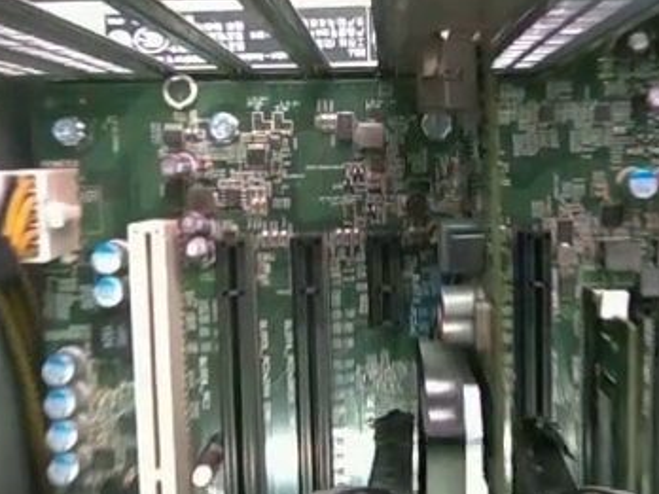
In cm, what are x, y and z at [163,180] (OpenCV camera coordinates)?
(-4.5, -1.8, 21.1)

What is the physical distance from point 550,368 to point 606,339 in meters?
0.019

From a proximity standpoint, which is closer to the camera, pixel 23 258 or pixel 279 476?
pixel 23 258

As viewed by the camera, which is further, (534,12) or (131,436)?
(131,436)

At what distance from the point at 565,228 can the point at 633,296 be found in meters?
0.027

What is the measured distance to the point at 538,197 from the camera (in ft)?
0.666

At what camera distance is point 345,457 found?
21.4 centimetres

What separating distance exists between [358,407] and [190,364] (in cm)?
4.8

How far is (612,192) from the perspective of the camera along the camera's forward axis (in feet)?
0.660

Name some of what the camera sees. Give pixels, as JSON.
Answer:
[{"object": "gpu", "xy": [451, 476]}]

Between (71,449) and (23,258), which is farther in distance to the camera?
(71,449)

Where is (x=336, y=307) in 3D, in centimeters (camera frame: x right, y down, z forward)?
(0.2, 1.7, 21.0)

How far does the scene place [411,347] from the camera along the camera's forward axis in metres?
0.209

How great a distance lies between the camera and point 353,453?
21.3 centimetres

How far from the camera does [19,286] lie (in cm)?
20.7

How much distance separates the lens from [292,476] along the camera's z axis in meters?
0.215

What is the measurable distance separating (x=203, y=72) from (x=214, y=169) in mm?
26

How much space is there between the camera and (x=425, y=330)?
0.209 m
